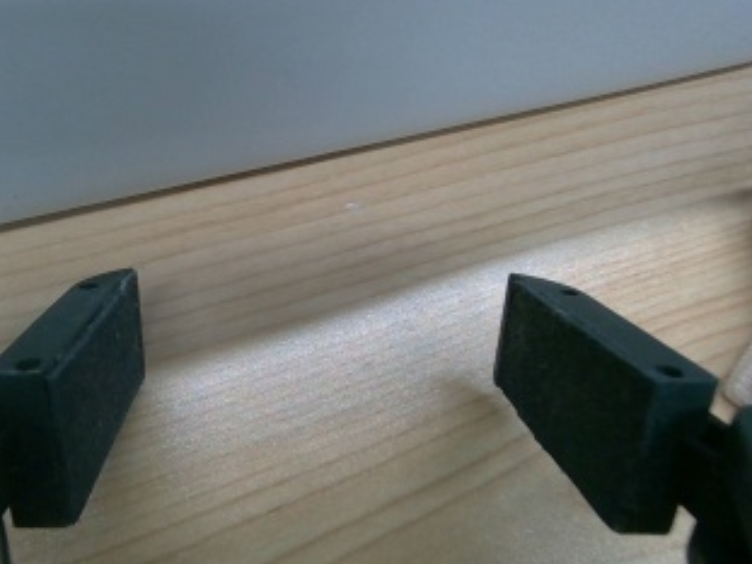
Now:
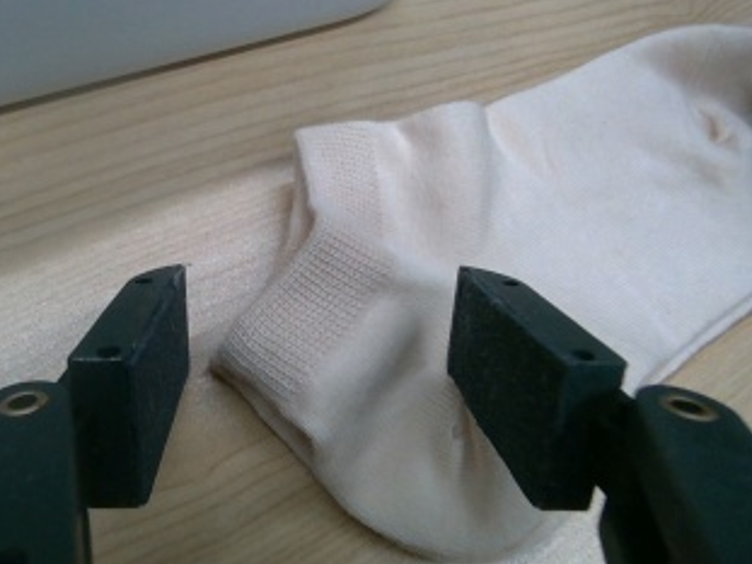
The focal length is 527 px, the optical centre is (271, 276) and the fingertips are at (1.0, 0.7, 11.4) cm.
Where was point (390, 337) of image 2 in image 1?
out of view
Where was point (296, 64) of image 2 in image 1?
[711, 102]
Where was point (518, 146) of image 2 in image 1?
out of view
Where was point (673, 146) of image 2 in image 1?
out of view
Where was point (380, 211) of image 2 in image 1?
out of view
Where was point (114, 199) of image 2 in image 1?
[580, 221]
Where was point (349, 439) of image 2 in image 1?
out of view
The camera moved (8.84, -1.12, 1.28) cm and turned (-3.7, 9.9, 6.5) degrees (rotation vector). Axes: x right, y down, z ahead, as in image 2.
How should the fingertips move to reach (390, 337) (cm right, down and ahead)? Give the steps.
In image 1: out of view, so can't triangulate
Depth by eye ≈ 9.6 cm
Right of the camera = (x - centre x) × depth / focal length = (390 - 271) × 9.6 / 527 = 2.2 cm
Down from the camera = (y - centre y) × depth / focal length = (337 - 276) × 9.6 / 527 = 1.1 cm
Offset = (right, down, depth) - fingertips = (2.2, 1.1, 9.6) - (1.0, 0.7, 11.4) = (1.2, 0.4, -1.8) cm
Between the fingers? yes
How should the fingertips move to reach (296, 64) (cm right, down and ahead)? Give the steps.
In image 1: (711, 102)
Lens distortion: small
With the camera's turn undone = (711, 102) rotated by (3.7, -9.9, -6.5) degrees = (562, 46)
Shift in x = 562 - 296 = 266 px
Pixels from centre = 562 - 271 = 291 px
Depth = (focal length × move right - pixels from centre × move ahead) / shift = (527 × 8.84 - 291 × 1.28) / 266 = (4658.68 - 372.48) / 266 = 4286.2 / 266 = 16.1 cm
Right of the camera = (x - centre x) × depth / focal length = (296 - 271) × 16.1 / 527 = 0.8 cm
Down from the camera = (y - centre y) × depth / focal length = (64 - 276) × 16.1 / 527 = -6.5 cm
Offset = (right, down, depth) - fingertips = (0.8, -6.5, 16.1) - (1.0, 0.7, 11.4) = (-0.2, -7.2, 4.7) cm
Between the fingers? no
